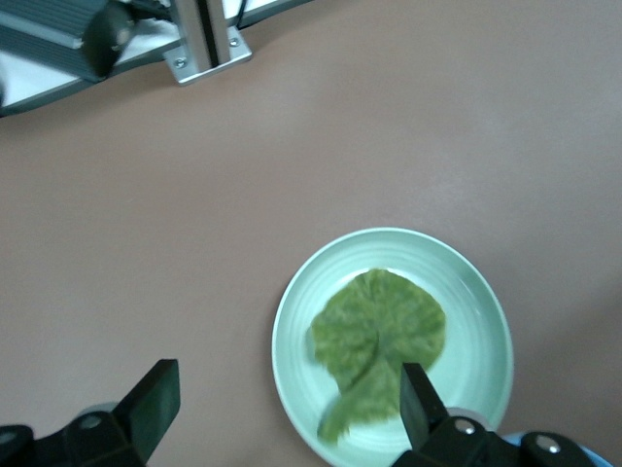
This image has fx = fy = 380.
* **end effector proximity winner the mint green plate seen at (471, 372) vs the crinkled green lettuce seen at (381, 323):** crinkled green lettuce
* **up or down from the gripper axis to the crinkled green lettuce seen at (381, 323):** down
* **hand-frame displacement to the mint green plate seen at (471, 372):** 5.7 inches right; 2.6 inches down; 5.9 inches forward
